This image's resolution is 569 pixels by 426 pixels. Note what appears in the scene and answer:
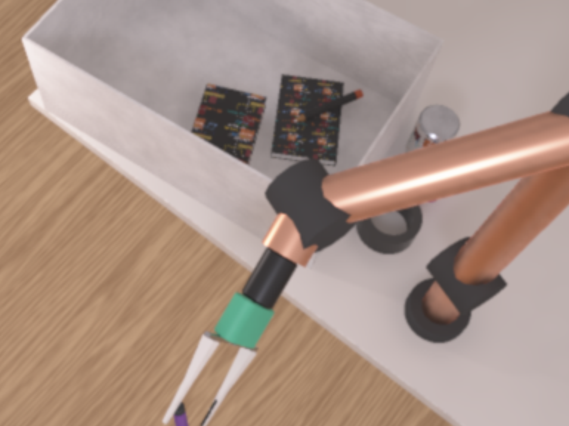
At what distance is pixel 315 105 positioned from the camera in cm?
153.9

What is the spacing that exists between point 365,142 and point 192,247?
0.93 metres

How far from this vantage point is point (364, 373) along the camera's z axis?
2.21 meters

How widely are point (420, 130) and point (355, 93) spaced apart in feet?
0.53

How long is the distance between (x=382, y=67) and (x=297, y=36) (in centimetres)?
18.5

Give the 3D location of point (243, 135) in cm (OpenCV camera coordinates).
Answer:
(-7.8, -14.5, 147.9)

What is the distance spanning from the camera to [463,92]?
5.279 ft

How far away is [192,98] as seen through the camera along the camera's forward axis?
1543 millimetres

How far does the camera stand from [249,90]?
5.125ft

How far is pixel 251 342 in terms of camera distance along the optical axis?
0.99 metres

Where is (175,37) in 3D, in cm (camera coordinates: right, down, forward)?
(-22.3, -35.8, 160.3)

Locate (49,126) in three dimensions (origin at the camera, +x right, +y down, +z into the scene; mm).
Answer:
(-746, -275, 2459)

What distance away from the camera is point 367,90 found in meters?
1.59

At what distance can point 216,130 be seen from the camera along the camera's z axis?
4.850ft

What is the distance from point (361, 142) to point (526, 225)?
1.798 feet

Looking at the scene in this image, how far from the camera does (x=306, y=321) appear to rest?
2.26 m

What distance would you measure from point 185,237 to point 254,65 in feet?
2.84
